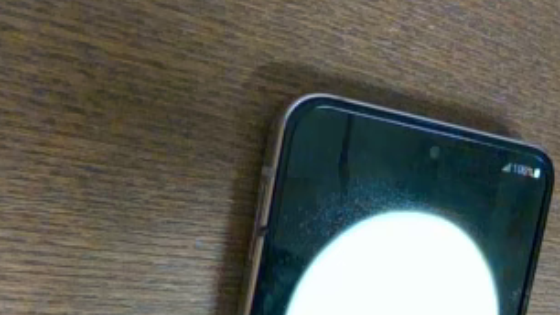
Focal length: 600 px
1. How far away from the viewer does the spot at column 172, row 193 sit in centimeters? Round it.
About 12cm.
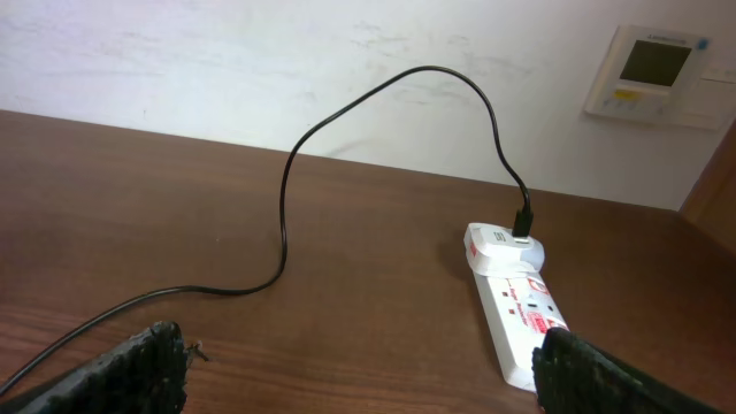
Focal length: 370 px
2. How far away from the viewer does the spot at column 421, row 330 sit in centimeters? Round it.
About 33cm.
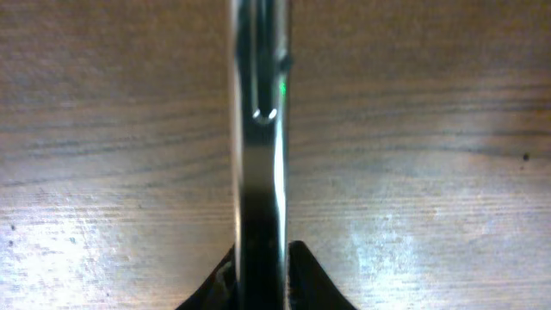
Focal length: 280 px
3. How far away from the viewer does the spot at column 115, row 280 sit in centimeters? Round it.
About 13cm.
